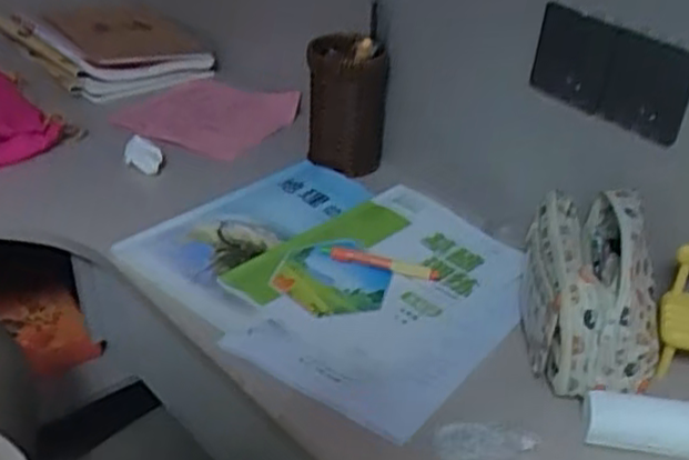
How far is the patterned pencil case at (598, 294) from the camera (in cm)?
74.5
